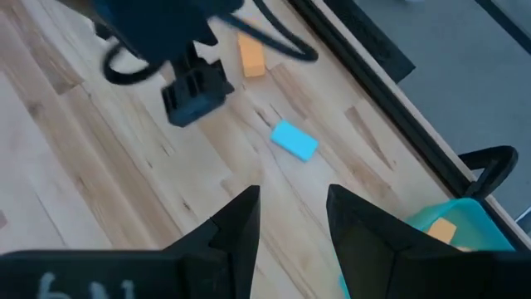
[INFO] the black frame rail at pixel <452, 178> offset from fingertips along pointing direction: 0.24 meters.
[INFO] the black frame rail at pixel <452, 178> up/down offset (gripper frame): Down 0.11 meters.
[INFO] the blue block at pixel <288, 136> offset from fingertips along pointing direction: 0.25 meters.
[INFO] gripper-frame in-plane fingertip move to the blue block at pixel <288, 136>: Right 0.02 meters, then down 0.05 meters.
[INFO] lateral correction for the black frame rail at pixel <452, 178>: Right.
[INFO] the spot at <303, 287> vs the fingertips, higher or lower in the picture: Lower.
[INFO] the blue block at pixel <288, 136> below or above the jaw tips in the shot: Above.
